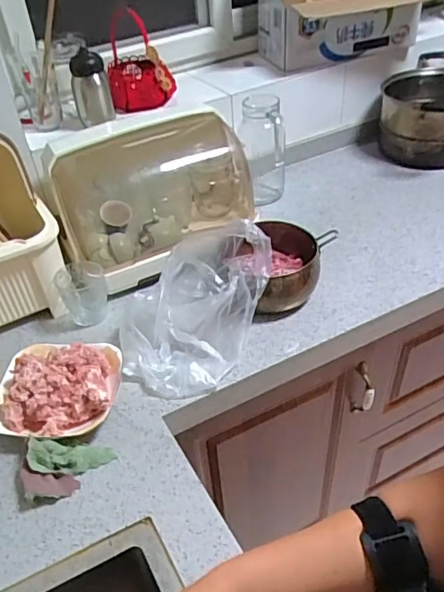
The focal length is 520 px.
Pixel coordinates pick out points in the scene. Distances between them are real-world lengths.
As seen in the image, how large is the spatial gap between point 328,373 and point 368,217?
1.174ft

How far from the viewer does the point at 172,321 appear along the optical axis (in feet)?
2.569

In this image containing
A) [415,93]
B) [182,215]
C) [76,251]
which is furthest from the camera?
[415,93]

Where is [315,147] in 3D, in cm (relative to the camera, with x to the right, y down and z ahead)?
(21.8, -34.2, 129.1)

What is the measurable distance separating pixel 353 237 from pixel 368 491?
624mm

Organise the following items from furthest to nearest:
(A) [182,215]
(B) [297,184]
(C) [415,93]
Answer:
(C) [415,93] → (B) [297,184] → (A) [182,215]

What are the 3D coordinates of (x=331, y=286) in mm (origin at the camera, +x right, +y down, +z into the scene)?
(186, -12, 904)

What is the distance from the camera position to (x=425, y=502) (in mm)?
343

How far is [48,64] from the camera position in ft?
3.305

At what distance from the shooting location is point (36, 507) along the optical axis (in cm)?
60.3

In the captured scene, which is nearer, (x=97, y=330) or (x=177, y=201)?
(x=97, y=330)

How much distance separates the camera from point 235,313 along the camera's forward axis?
76.2 cm

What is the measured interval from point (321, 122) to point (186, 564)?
40.99 inches

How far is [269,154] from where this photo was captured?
3.805ft

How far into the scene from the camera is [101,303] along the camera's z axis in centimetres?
88.8

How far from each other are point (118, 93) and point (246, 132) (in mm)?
258

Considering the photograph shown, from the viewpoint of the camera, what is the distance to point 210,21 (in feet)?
4.146

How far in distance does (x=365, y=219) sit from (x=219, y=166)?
310 mm

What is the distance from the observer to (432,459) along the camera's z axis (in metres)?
1.322

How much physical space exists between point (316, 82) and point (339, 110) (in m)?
0.110

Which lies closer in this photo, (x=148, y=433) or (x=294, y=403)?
(x=148, y=433)

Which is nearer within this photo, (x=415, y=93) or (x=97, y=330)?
(x=97, y=330)

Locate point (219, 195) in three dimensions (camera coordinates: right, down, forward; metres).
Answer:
(-0.006, -0.190, 1.048)
